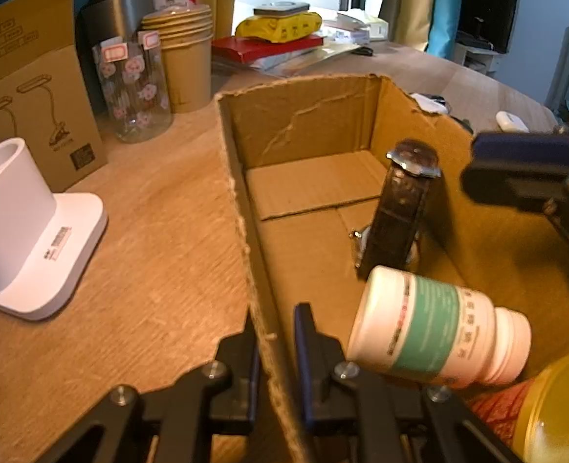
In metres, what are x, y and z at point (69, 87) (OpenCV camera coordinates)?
(-0.168, -0.115, 0.171)

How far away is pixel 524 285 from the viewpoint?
0.353 feet

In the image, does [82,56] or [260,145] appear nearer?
[260,145]

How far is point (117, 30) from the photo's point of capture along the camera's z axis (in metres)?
0.232

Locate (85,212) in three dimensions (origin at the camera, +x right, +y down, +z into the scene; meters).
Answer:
(-0.137, -0.014, 0.173)

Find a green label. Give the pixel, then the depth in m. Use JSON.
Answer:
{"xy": [434, 328], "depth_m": 0.092}

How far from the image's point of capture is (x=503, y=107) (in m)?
0.368

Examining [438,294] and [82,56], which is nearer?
[438,294]

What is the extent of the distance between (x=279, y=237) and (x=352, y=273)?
0.047 metres

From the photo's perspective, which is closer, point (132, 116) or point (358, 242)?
point (358, 242)

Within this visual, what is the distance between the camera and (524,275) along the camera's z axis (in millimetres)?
108

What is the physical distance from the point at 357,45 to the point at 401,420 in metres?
0.599

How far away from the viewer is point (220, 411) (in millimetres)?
66

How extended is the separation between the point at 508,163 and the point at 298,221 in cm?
12.3

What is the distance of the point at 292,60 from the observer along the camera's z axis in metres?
0.410

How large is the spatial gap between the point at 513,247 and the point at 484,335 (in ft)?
0.180

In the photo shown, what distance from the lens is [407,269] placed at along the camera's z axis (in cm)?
14.9

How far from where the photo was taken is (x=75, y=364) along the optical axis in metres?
0.115

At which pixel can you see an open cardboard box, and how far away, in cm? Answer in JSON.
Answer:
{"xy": [302, 127], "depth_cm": 20.5}

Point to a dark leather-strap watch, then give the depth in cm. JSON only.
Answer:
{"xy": [404, 205], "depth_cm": 12.3}
